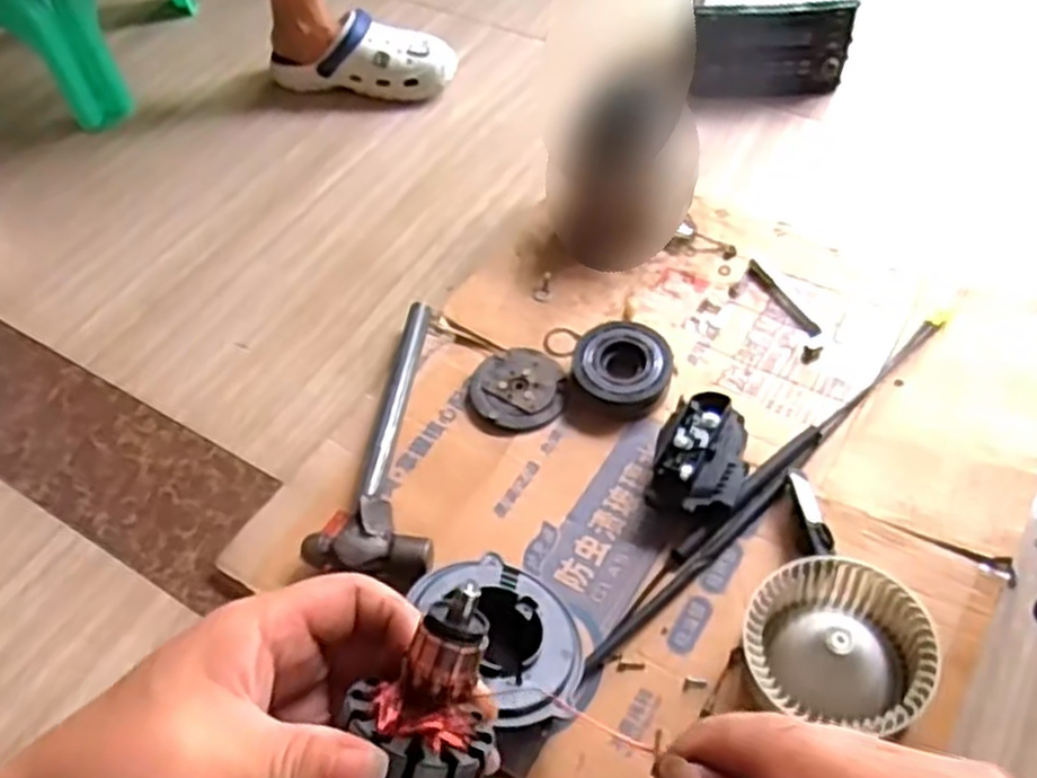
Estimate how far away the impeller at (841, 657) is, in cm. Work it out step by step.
Edges: (741, 646), (940, 646)
Physical span ≈ 16.1 cm
Span in pixels = 940 - 741 = 199 px
Focal length ≈ 880 px
Distance = focal length * physical span / span in pixels = 880 * 16.1 / 199 = 71.2 cm
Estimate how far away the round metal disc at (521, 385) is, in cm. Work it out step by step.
Edges: (466, 390), (563, 390)
Physical span ≈ 10.3 cm
Span in pixels = 563 - 466 = 97 px
Distance = focal length * physical span / span in pixels = 880 * 10.3 / 97 = 93.4 cm
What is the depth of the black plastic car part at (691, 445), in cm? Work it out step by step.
Edges: (697, 393), (697, 512)
Physical span ≈ 11.3 cm
Span in pixels = 512 - 393 = 119 px
Distance = focal length * physical span / span in pixels = 880 * 11.3 / 119 = 83.6 cm
